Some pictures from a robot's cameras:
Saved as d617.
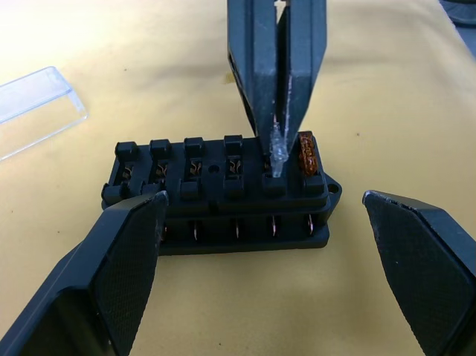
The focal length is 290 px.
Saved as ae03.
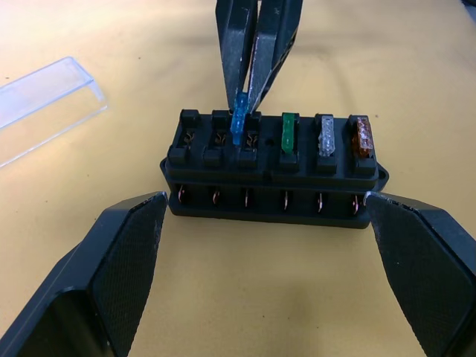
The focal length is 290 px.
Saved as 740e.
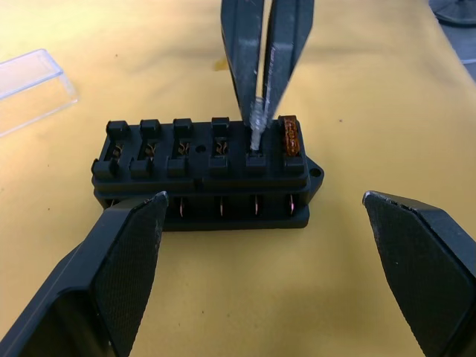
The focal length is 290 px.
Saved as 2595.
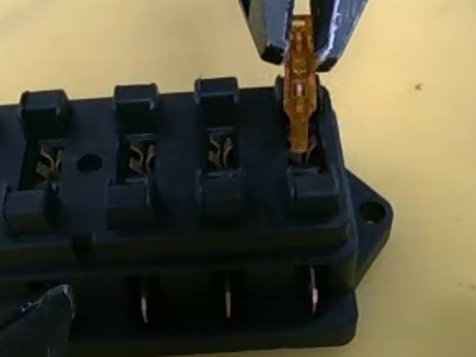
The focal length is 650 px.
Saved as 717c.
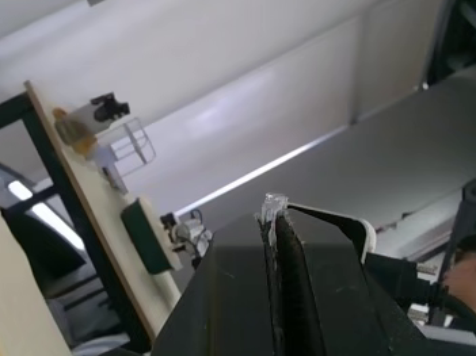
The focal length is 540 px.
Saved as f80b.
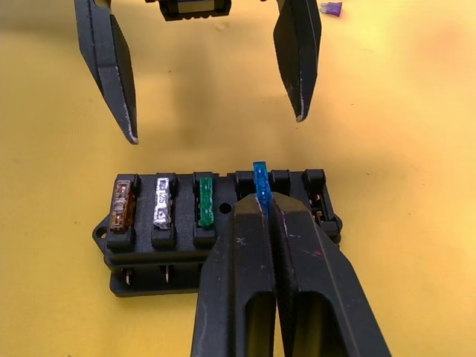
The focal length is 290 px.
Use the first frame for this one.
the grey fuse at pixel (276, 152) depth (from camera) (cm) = 10
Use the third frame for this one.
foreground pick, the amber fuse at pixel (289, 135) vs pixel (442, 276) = pixel (442, 276)
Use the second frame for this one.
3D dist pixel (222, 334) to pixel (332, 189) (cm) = 7
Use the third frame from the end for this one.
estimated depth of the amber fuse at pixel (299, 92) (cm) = 11
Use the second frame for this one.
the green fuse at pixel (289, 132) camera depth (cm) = 12
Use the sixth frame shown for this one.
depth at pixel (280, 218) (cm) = 8
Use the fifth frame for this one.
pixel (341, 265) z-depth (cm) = 7
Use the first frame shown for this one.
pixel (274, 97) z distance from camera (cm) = 10
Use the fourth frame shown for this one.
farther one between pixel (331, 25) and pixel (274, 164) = pixel (274, 164)
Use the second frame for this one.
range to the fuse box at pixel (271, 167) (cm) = 12
